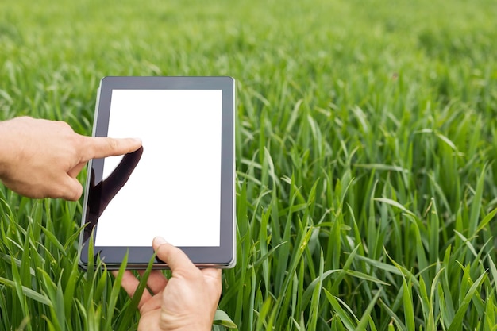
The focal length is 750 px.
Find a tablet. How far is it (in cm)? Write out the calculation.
Location: (163, 172)
Opposite edges: (144, 267), (179, 77)
Size in the image = √((179 − 144)² + (267 − 77)²) = 193 px
Actual size ≈ 21.5 cm
Distance from the camera = focal length × actual size / size in the image = 750 × 21.5 / 193 = 83.5 cm
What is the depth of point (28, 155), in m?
0.729
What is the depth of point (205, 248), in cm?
77.5
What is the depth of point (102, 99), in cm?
86.7
